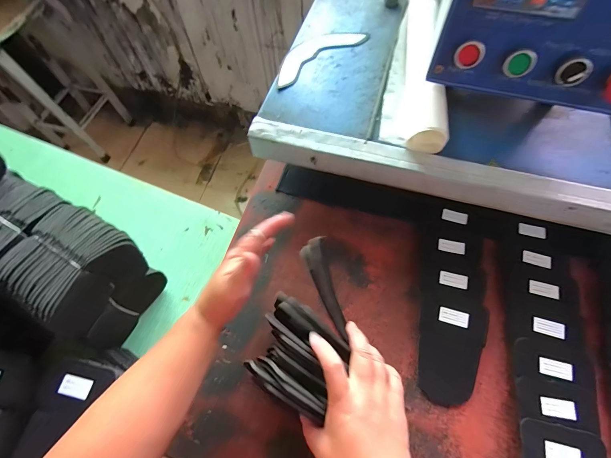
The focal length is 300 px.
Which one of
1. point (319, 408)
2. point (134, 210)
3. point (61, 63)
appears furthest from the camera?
point (61, 63)

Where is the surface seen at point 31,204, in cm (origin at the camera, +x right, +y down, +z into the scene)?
(-40.7, -3.7, 45.3)

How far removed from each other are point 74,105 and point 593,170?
2.093 metres

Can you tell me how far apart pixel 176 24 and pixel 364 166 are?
123.8cm

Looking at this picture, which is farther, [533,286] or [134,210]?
[134,210]

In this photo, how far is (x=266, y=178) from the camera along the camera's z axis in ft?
1.884

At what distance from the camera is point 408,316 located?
1.497 ft

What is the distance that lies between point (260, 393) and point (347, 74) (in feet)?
1.696

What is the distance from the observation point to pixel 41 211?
17.58 inches

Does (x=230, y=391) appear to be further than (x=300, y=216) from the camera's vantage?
No

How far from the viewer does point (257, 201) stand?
55.6cm

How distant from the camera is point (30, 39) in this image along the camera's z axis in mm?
1329

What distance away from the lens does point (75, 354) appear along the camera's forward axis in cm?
43.7

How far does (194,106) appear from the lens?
161.7 cm

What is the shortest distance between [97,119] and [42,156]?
3.312ft

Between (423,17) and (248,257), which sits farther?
(423,17)

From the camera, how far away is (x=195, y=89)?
1545 mm

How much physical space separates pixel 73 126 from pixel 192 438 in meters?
1.567

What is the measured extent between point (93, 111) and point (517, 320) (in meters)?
1.868

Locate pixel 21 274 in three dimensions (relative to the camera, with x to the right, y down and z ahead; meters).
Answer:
(-0.376, 0.060, 0.404)

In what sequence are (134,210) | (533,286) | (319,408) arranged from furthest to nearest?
1. (134,210)
2. (533,286)
3. (319,408)

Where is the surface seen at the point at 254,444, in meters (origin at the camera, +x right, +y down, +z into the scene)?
(-0.067, 0.284, 0.402)

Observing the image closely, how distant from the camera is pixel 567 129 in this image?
1.461 feet
